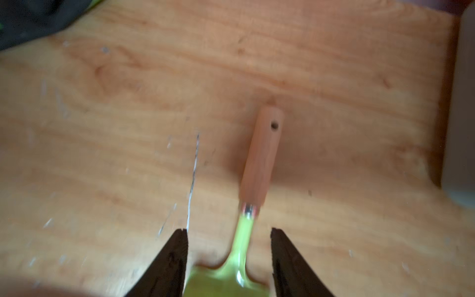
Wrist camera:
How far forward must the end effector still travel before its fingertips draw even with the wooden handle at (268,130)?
75 millimetres
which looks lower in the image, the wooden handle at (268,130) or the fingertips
the fingertips
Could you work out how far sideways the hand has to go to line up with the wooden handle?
30 millimetres right
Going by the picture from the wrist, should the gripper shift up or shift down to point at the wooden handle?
up
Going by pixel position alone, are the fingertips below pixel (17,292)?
no
